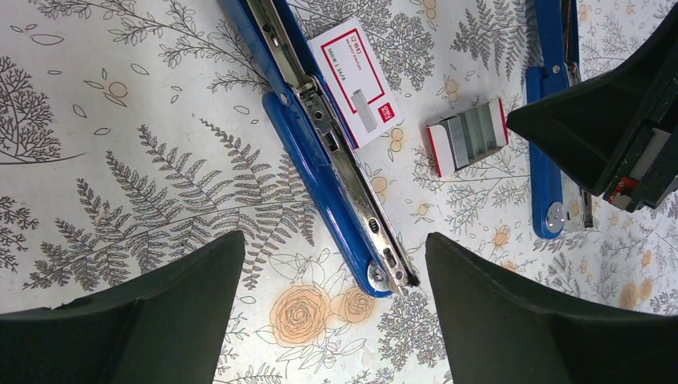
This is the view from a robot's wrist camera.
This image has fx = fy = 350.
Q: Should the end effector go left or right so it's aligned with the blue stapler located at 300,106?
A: left
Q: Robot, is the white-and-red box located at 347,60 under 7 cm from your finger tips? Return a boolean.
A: False
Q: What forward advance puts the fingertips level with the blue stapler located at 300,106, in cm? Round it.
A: 7
